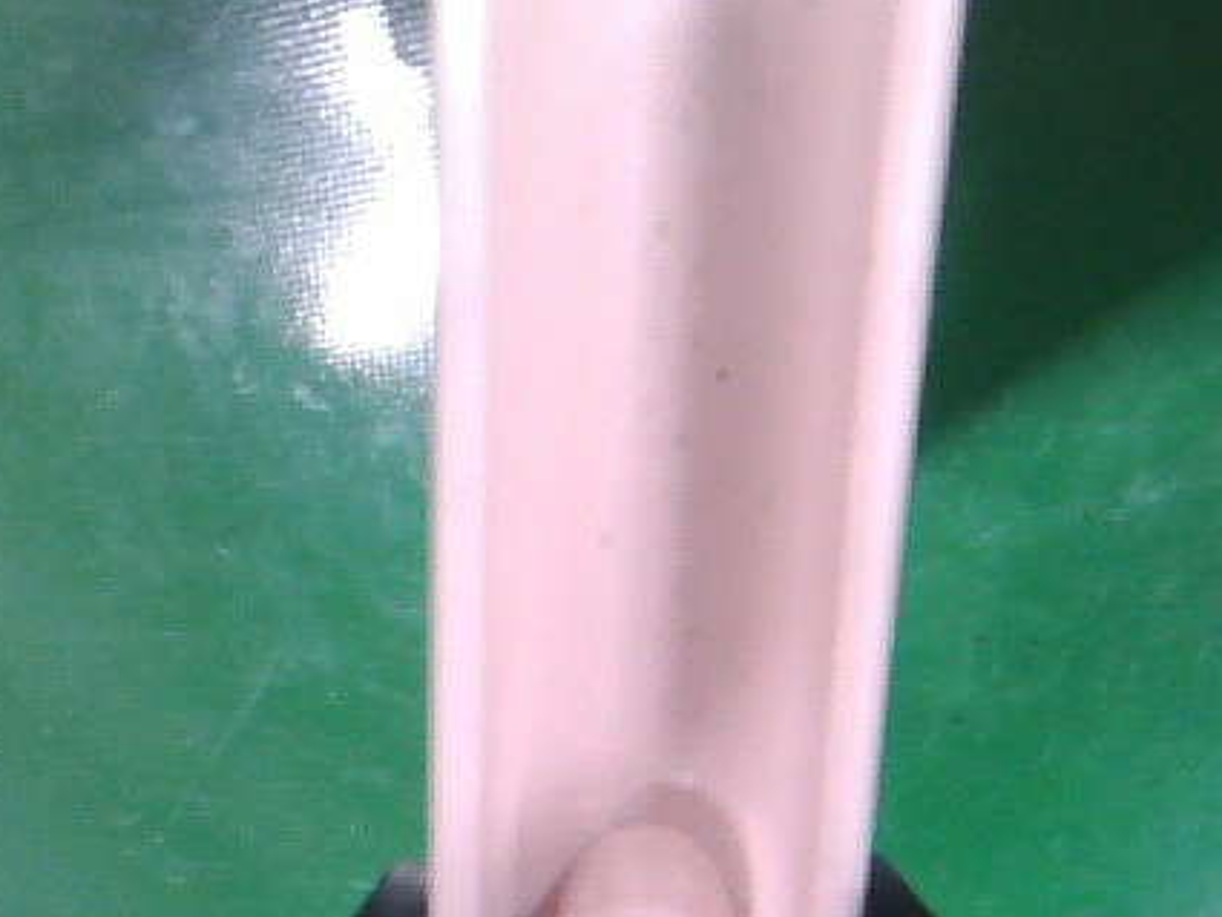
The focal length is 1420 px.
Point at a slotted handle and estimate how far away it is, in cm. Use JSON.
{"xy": [671, 550], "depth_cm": 11.2}
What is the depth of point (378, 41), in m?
0.156
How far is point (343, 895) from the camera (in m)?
0.237
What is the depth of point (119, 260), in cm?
17.5
